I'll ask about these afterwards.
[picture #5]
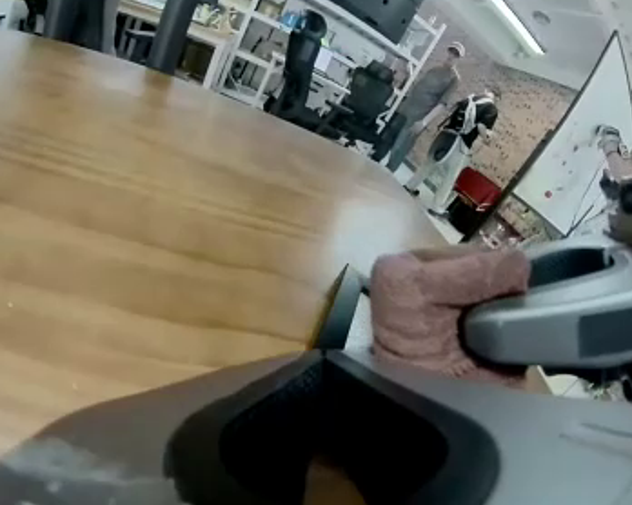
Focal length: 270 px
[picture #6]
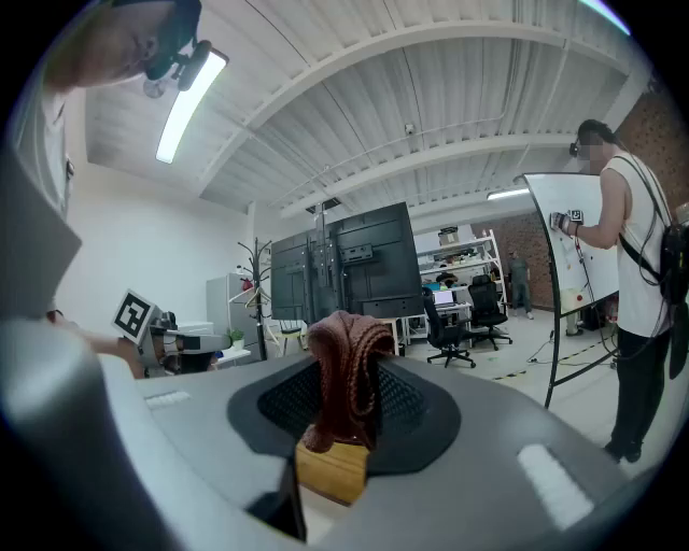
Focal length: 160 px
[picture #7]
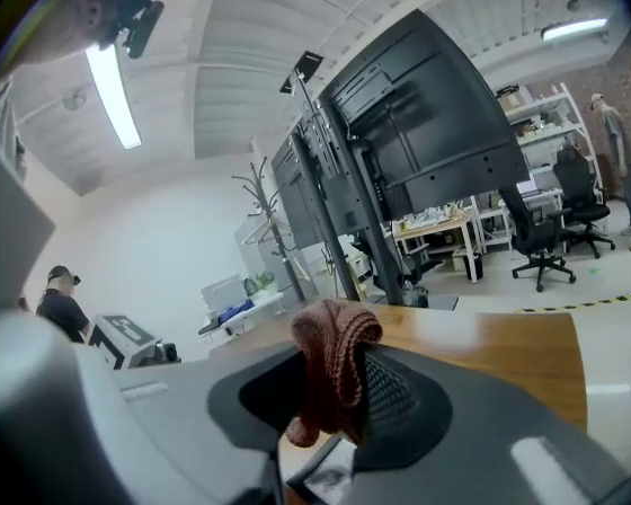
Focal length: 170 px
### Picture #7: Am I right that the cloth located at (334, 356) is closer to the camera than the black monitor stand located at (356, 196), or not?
Yep.

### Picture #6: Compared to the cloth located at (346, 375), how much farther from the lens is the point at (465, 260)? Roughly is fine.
Roughly 2556 mm.

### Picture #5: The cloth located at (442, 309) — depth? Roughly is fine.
Roughly 115 mm.

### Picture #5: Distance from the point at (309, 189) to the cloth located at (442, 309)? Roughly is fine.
Roughly 200 mm.

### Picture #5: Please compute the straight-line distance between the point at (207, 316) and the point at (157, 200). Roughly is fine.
Roughly 88 mm.

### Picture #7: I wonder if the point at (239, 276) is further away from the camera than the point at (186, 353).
Nope.

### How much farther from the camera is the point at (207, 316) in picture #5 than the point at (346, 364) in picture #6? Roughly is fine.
32 mm.

